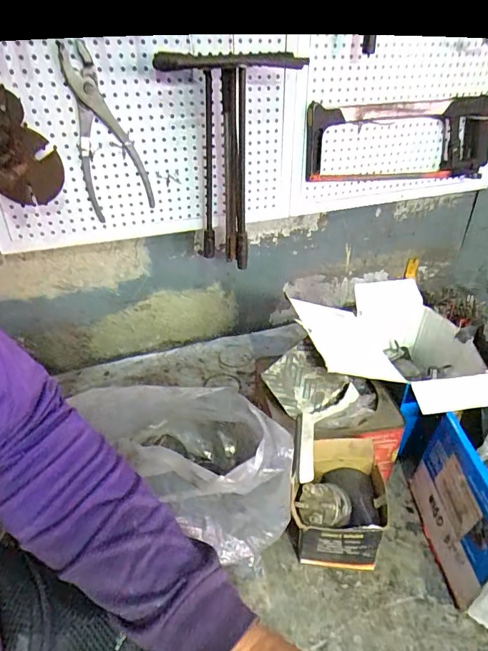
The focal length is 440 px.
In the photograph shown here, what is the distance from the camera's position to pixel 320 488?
51.3 centimetres

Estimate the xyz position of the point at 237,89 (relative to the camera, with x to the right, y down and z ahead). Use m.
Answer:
(-0.009, -0.326, 0.601)

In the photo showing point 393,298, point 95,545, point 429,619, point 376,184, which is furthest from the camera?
point 376,184

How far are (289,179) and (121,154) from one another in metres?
0.293

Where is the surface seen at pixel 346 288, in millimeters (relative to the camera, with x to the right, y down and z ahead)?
(239, -86, 1019)

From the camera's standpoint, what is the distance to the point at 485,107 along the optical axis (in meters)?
0.854

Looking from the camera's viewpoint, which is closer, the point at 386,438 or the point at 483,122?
the point at 386,438

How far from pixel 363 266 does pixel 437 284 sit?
0.258 metres

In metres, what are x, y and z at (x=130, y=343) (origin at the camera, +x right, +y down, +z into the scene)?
(-0.237, 0.037, 0.911)

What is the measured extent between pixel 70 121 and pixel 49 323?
0.373 meters

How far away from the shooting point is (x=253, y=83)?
27.13 inches

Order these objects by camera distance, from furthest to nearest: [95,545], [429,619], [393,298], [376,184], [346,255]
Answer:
[346,255], [376,184], [393,298], [429,619], [95,545]

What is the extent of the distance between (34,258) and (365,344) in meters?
0.588

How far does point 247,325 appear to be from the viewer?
3.157 feet

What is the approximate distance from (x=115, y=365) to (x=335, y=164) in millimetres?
561

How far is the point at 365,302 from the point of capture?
0.729m

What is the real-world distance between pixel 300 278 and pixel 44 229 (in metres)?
0.523

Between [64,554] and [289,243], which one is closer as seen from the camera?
[64,554]

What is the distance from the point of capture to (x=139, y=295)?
2.822ft

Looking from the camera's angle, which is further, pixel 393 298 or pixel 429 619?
pixel 393 298

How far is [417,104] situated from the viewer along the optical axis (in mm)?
771

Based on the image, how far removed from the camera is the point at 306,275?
971 millimetres

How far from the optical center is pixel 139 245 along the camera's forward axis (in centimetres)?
78.5
